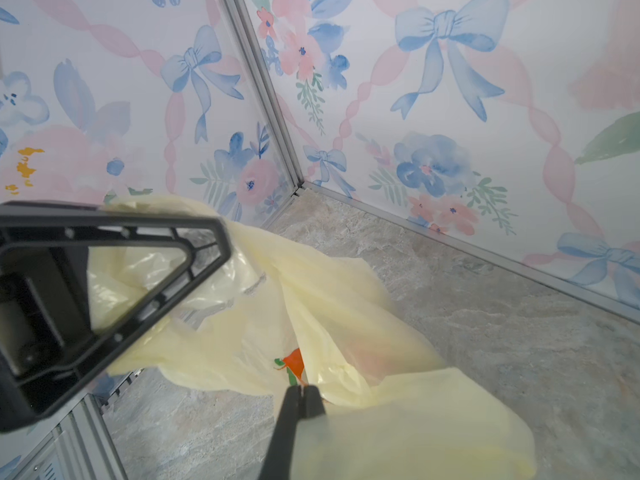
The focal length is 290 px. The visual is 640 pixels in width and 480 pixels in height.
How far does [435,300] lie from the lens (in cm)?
55.9

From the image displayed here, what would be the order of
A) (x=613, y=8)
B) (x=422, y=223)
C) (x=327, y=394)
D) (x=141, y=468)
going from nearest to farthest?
(x=327, y=394)
(x=613, y=8)
(x=141, y=468)
(x=422, y=223)

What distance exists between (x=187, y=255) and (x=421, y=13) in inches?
17.96

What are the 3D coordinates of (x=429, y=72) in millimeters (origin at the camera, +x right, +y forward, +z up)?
(166, 443, 237)

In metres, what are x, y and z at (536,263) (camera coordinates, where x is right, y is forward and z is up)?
(0.405, 0.559, -0.041)

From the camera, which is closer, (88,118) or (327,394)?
(327,394)

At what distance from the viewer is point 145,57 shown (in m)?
0.474

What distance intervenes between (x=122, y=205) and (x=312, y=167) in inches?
28.72

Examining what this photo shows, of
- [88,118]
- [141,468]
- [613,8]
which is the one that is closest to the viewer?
[613,8]

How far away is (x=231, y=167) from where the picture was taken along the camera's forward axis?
2.277 ft

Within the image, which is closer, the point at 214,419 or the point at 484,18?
the point at 484,18

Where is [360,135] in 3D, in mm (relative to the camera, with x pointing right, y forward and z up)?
(84, 615, 208)

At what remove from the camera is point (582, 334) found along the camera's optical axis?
47.7 cm

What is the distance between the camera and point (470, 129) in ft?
1.531

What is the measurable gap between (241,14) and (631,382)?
2.844 ft

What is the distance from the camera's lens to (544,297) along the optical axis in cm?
52.1

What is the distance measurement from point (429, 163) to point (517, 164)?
0.458ft

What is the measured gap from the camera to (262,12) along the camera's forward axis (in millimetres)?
546

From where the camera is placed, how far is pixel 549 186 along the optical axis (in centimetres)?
45.4

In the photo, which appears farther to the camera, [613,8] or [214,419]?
[214,419]

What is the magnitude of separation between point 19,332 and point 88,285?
2.1cm

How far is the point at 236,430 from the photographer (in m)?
0.504

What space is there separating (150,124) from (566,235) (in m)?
0.747
